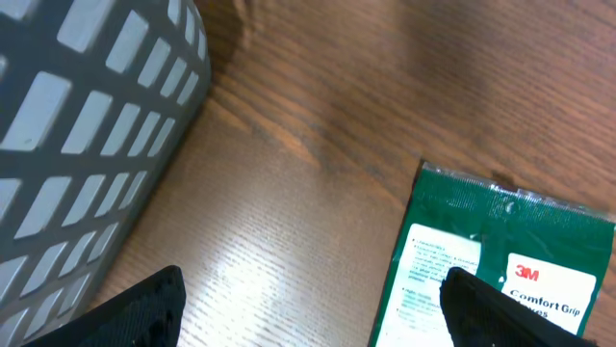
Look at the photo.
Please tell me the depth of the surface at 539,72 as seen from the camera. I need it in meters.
0.232 meters

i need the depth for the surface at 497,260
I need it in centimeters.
21.5 centimeters

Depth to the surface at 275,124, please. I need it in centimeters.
23.8 centimeters

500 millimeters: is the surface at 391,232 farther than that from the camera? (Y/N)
N

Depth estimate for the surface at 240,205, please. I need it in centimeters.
23.7 centimeters

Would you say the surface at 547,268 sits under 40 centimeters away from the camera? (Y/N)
Y

